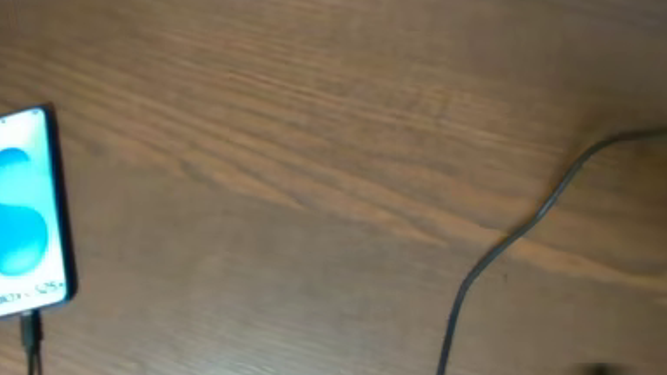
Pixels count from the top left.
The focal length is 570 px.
> the surface at (x=577, y=44) or the surface at (x=645, y=360) nearer to camera
surface at (x=645, y=360)
> i need the depth for the surface at (x=35, y=269)
(Unit: centimetres)
41.6
> Say the depth of the surface at (x=487, y=309). (Unit: centimetres)
37.8
> i need the depth for the surface at (x=586, y=169)
(Unit: centimetres)
39.3
> I'd like the distance from the camera to the surface at (x=468, y=46). (Unit: centimetres)
42.5
> Could you estimate how far the surface at (x=308, y=160) is from the camera (centimetres)?
41.9
